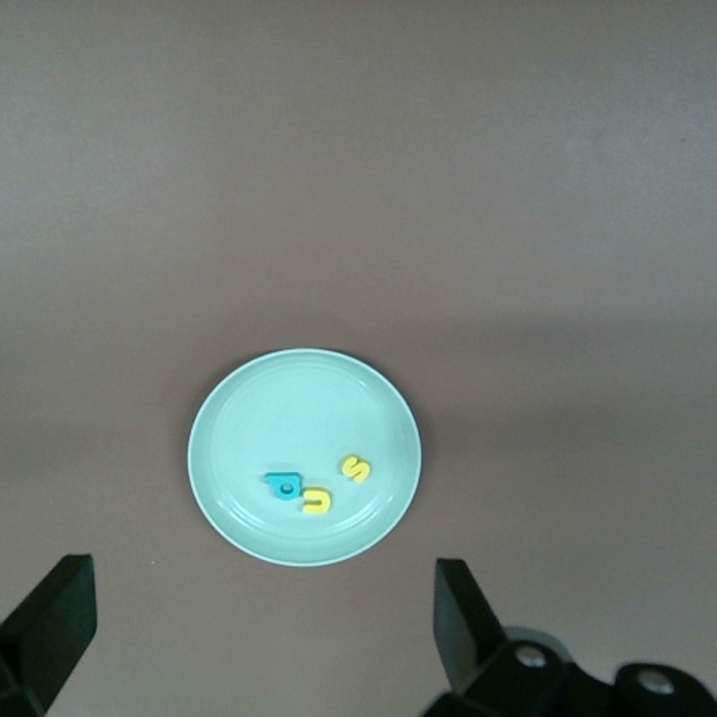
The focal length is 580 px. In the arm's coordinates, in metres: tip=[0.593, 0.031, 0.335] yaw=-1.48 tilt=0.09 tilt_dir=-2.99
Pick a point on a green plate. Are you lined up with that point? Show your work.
Green plate: pixel (262, 420)
Where the gripper would land: (288, 356)
Gap right in the picture ~ -0.026 m
Gap up in the picture ~ -0.060 m
Picture right, in the arm's axes = (cos(yaw), sin(yaw)) = (cos(-1.48), sin(-1.48)) = (0.091, -0.996)
Picture up, in the arm's axes = (-sin(yaw), cos(yaw)) = (0.996, 0.091)
Move = gap right * picture right + gap up * picture up = -0.026 * (0.091, -0.996) + (-0.060) * (0.996, 0.091) = (-0.062, 0.020) m
Goal = tip + move = (0.593, 0.031) + (-0.062, 0.020) = (0.531, 0.051) m
Length of the move = sqrt((-0.062)**2 + 0.020**2) = 0.065 m
Lined up (within 0.02 m)? 0.065 >= 0.02, so no
